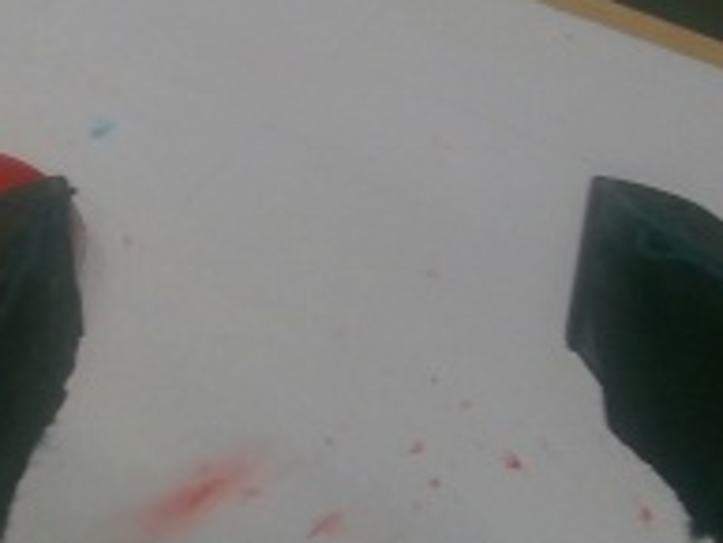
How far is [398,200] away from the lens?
1.011 feet

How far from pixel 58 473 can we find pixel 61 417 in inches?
0.64

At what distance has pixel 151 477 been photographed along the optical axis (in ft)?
0.661

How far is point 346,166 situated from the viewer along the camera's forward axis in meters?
0.315

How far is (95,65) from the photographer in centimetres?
32.0

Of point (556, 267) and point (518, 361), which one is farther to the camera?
point (556, 267)

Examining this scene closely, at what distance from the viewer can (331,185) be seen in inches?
11.99

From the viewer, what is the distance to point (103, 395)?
0.700 ft

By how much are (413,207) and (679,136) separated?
0.551ft

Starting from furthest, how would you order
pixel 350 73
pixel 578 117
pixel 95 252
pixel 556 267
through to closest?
1. pixel 578 117
2. pixel 350 73
3. pixel 556 267
4. pixel 95 252

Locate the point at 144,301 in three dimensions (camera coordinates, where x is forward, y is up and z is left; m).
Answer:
(0.240, -0.009, 0.065)

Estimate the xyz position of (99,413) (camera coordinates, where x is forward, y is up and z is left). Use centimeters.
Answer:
(21.0, -3.7, 6.9)

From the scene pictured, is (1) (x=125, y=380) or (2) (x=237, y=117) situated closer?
(1) (x=125, y=380)

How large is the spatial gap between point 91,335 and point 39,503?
0.052 meters

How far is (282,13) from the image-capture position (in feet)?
1.284

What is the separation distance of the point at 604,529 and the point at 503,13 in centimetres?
31.0

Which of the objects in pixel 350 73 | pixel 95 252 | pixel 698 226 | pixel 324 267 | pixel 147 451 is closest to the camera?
pixel 698 226

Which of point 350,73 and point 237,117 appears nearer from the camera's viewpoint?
point 237,117

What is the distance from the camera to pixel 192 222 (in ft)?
0.886

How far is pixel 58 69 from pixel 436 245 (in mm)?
164

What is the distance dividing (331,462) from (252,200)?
104 millimetres

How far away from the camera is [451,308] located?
10.83 inches

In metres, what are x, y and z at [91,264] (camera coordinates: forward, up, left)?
(0.244, 0.002, 0.083)
